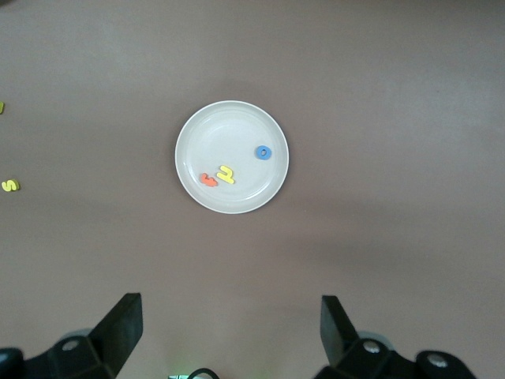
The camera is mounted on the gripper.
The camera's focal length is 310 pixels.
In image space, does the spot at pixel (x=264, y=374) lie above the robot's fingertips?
No.

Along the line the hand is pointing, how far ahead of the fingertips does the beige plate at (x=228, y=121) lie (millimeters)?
Estimated 391 millimeters.

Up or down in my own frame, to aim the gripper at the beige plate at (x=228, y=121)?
To aim directly at the beige plate at (x=228, y=121), the end effector must shift, in its own frame, up.

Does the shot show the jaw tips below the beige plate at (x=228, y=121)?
Yes.

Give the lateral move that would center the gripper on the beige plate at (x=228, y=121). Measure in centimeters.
3.1 centimeters to the left to line up with the beige plate at (x=228, y=121).

